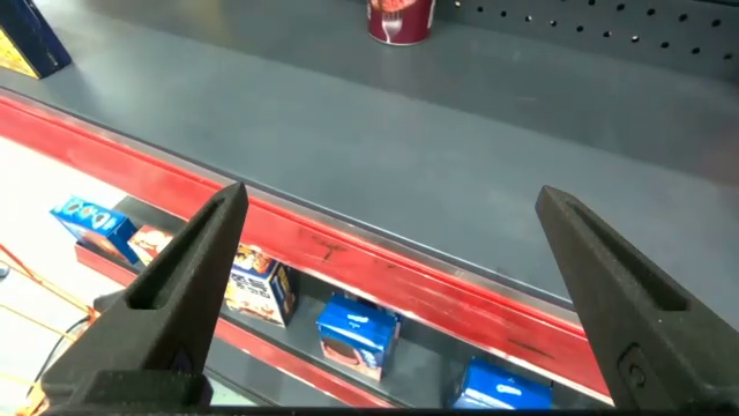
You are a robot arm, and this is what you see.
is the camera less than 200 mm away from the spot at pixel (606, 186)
No
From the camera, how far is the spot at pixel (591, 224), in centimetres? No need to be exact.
10 cm
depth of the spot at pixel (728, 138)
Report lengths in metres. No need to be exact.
0.30 m
